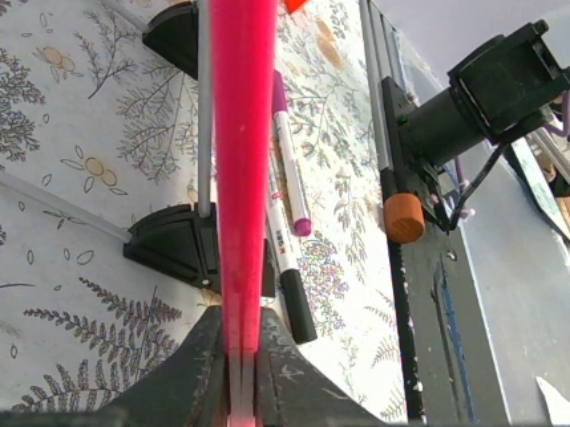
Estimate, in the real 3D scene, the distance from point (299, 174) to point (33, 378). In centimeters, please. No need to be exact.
Around 24 cm.

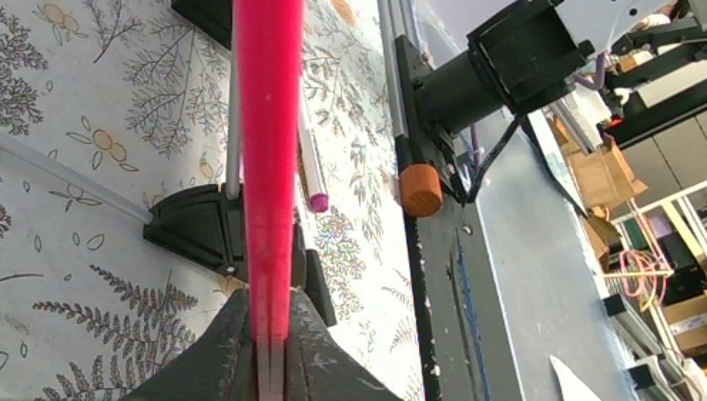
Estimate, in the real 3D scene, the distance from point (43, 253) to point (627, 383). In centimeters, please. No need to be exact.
Around 78 cm.

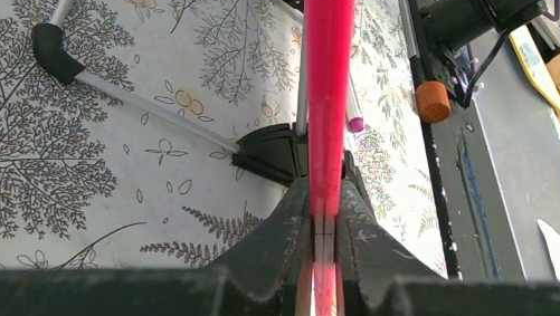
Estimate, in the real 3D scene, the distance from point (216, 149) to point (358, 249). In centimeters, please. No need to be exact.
Around 16 cm.

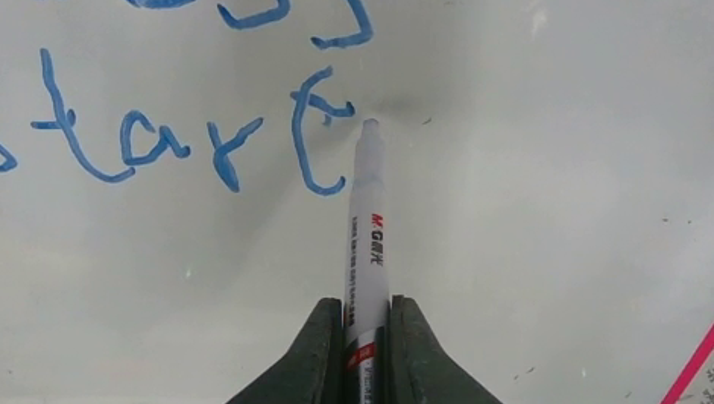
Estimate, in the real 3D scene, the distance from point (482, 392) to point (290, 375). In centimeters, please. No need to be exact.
Around 3 cm.

